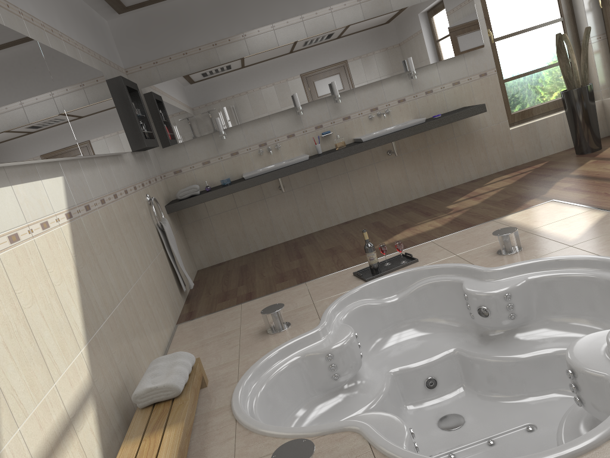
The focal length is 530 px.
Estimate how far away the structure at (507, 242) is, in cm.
326.1
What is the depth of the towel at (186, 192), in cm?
517.9
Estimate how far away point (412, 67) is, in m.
5.273
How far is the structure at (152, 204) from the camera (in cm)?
437.9
